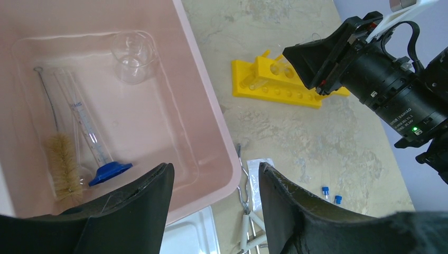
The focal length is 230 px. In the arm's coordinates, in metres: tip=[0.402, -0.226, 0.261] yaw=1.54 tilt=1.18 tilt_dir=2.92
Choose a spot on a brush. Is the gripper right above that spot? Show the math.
Brush: at (61, 154)
Where the gripper would land: (157, 186)
Error right in the picture: about -0.127 m
Error up in the picture: about 0.032 m
Picture right, in the arm's axes = (cos(yaw), sin(yaw)) = (cos(1.54), sin(1.54)) = (0.031, 1.000)
Picture up, in the arm's axes = (-sin(yaw), cos(yaw)) = (-1.000, 0.031)
Move = error right * picture right + error up * picture up = -0.127 * (0.031, 1.000) + 0.032 * (-1.000, 0.031) = (-0.036, -0.126) m
Goal = tip + move = (0.402, -0.226) + (-0.036, -0.126) = (0.366, -0.352) m
Distance to move = sqrt((-0.036)^2 + (-0.126)^2) = 0.131 m
Lined up (within 0.02 m)? 0.131 >= 0.02, so no
